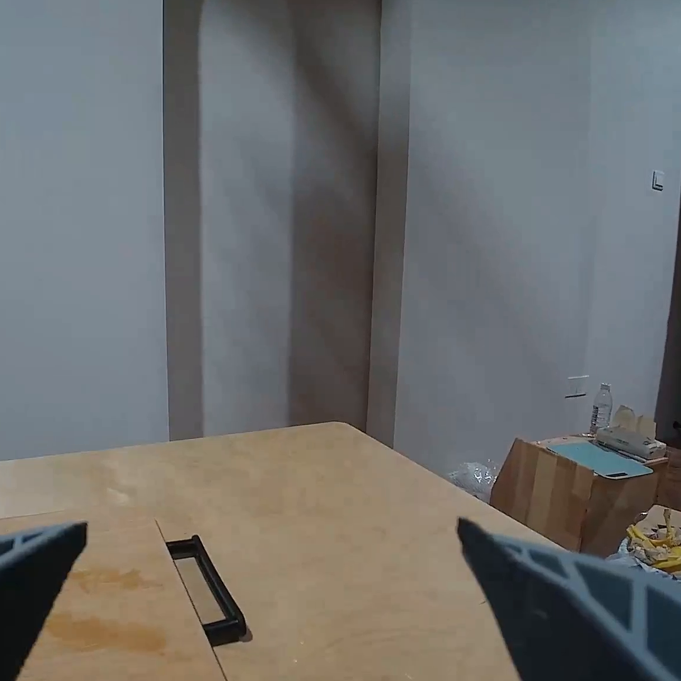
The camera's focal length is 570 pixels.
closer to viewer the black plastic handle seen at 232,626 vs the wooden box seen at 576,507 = The black plastic handle.
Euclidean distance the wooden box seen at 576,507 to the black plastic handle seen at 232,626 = 159.0 centimetres.
